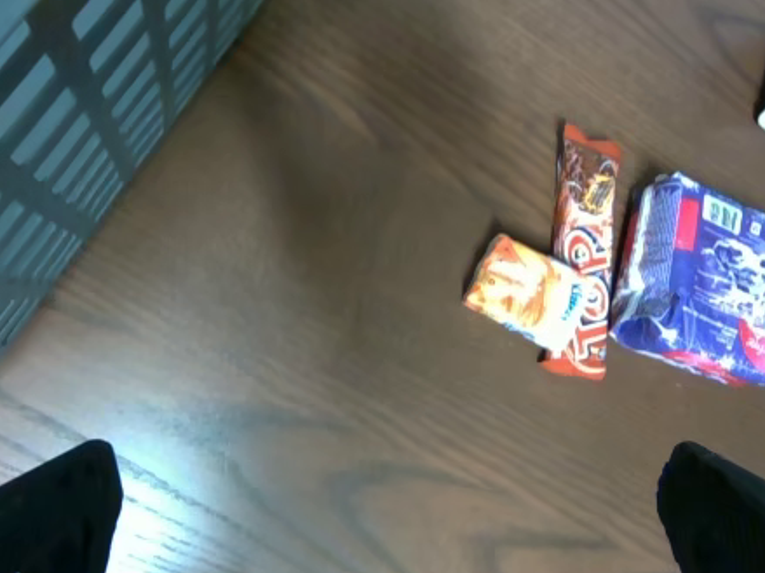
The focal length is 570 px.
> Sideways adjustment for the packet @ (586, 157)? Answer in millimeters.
Right: 143 millimeters
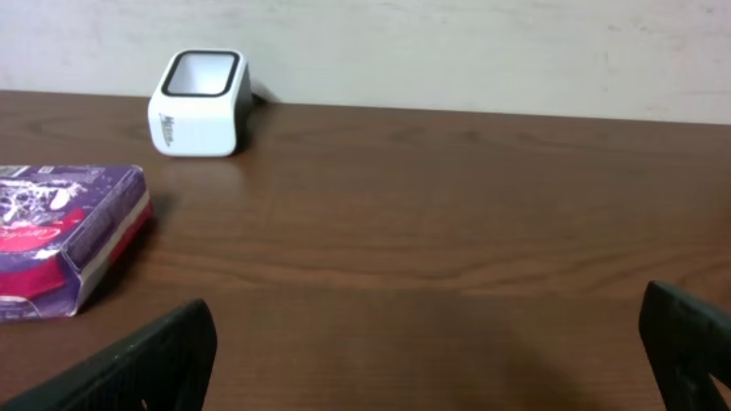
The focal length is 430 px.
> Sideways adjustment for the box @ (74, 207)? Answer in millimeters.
Left: 236 millimeters
